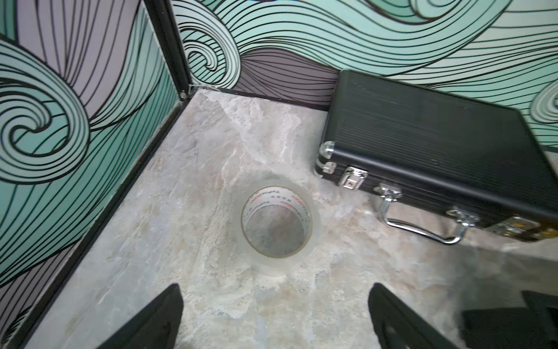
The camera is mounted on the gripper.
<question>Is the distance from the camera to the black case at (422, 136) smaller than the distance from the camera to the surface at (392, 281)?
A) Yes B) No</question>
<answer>B</answer>
